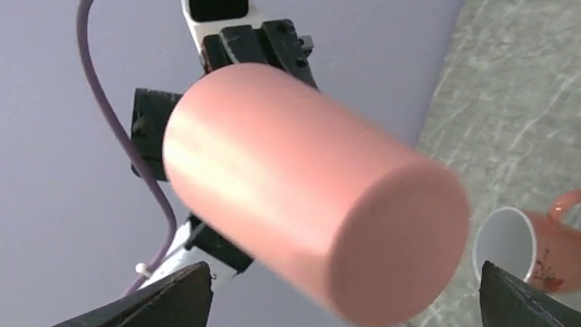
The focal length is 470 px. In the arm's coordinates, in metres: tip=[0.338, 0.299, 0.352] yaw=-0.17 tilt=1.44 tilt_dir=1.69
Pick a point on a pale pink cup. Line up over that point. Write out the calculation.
Pale pink cup: pixel (352, 216)
Spot straight below the gripper: (365, 275)
Error right in the image ~ 0.018 m, ignoring height (the point only appears left of the landing spot because of the viewpoint)
Error up in the image ~ 0.012 m
Image right, in the arm's axes = (cos(yaw), sin(yaw)) = (cos(-0.17), sin(-0.17)) = (0.986, -0.169)
Image up, in the arm's axes = (-sin(yaw), cos(yaw)) = (0.169, 0.986)
Move = error right * image right + error up * image up = 0.018 * (0.986, -0.169) + 0.012 * (0.169, 0.986) = (0.020, 0.009) m
New position = tip + move = (0.338, 0.299) + (0.020, 0.009) = (0.358, 0.308) m
Distance to move = sqrt(0.020**2 + 0.009**2) = 0.022 m
Lined up before the move (within 0.02 m)? 0.022 >= 0.02, so no
